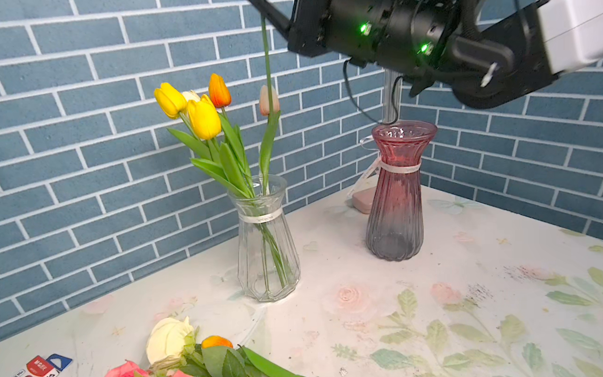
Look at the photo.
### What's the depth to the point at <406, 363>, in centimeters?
39 cm

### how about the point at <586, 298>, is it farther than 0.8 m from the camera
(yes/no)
No

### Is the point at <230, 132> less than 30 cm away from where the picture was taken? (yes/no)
No

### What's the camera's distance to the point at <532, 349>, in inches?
16 in

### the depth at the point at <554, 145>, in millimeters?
672 mm

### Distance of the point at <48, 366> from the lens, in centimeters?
41 cm

